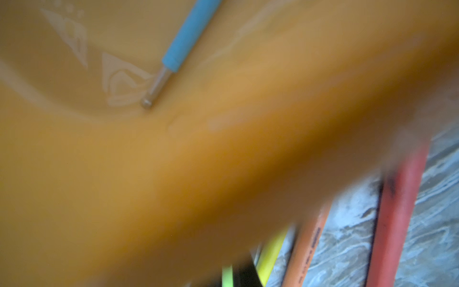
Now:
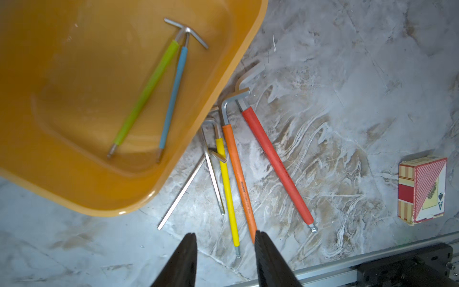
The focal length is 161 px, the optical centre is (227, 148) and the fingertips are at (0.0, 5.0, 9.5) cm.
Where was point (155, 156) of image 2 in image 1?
[147, 86]
